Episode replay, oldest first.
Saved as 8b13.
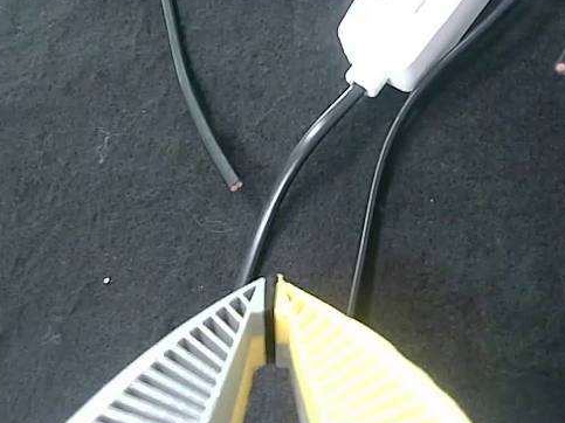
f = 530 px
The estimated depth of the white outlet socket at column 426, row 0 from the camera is 0.148 m.
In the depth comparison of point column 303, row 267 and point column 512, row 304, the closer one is point column 512, row 304.
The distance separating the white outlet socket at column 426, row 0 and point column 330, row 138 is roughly 0.049 m.
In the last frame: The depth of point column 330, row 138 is 0.170 m.
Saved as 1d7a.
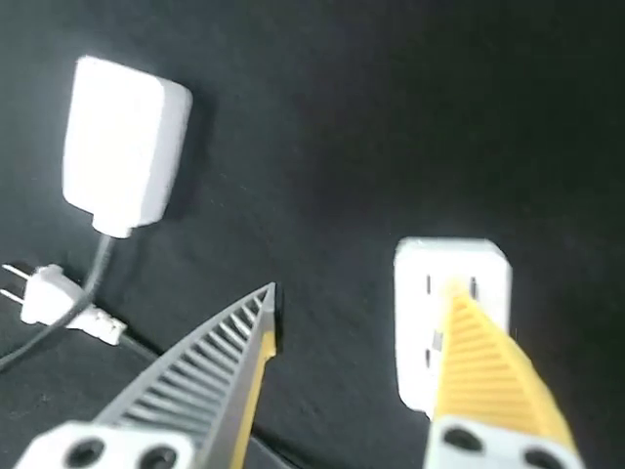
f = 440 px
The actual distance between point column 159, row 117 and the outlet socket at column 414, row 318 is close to 0.101 m.
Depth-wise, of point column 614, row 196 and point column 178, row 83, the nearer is point column 614, row 196.
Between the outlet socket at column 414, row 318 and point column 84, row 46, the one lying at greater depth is point column 84, row 46.
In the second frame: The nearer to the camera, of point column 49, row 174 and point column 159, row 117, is point column 159, row 117.
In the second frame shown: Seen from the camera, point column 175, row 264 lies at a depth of 0.170 m.
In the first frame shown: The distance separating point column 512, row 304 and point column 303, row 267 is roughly 0.059 m.
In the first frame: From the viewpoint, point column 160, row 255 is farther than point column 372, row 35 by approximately 0.027 m.
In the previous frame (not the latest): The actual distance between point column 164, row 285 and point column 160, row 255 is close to 0.011 m.
